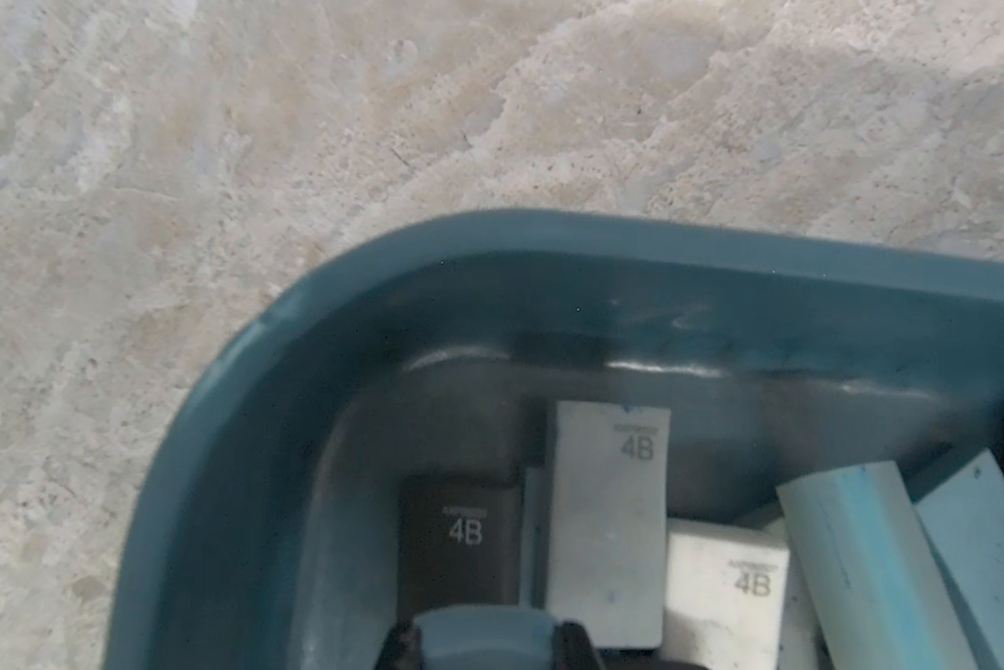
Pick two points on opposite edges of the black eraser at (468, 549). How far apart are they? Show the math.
Physical size ≈ 2.5 cm
Endpoints: (399, 548), (517, 550)
Size in pixels = √((517 − 399)² + (550 − 548)²) = 118 px
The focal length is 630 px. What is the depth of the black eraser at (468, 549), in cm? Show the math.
Depth = focal length × physical size / size in pixels = 630 × 2.5 / 118 = 13.3 cm
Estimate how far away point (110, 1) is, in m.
0.143
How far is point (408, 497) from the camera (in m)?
0.133
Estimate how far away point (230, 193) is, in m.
0.143
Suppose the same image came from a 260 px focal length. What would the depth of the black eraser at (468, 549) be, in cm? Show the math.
Depth = focal length × physical size / size in pixels = 260 × 2.5 / 118 = 5.5 cm
